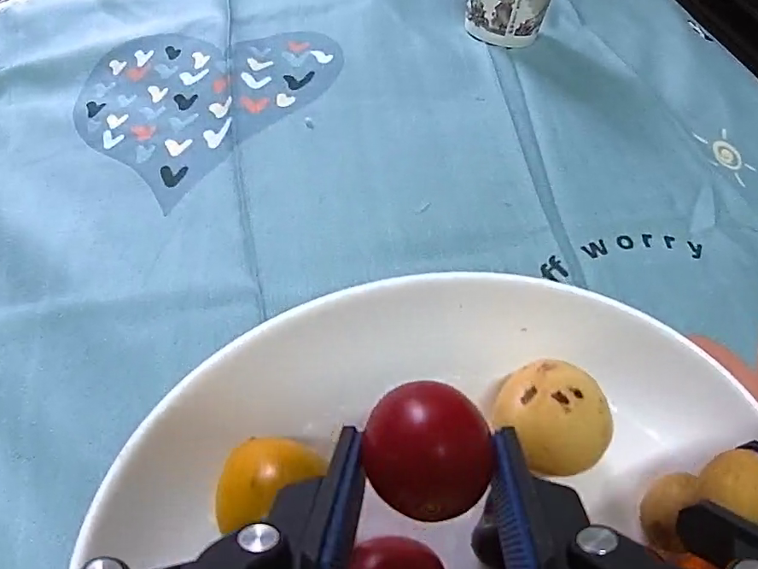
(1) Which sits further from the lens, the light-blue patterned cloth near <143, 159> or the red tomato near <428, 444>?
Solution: the light-blue patterned cloth
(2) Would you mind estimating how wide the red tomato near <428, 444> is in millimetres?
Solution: 29 millimeters
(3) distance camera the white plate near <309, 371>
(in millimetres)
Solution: 161 millimeters
